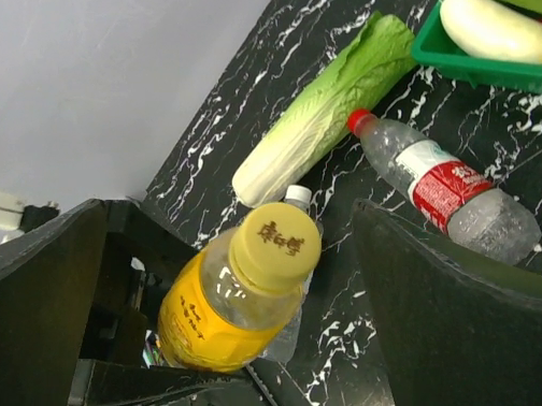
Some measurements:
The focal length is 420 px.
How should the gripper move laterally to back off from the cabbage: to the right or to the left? left
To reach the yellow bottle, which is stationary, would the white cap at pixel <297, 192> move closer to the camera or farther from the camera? closer
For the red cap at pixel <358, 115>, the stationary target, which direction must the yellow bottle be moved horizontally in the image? right
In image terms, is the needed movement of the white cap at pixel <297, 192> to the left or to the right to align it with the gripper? left
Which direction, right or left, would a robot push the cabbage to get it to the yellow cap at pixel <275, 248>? left
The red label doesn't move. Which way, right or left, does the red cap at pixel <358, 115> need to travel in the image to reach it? right
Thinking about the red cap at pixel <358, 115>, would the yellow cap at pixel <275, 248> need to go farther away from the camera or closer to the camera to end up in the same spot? farther
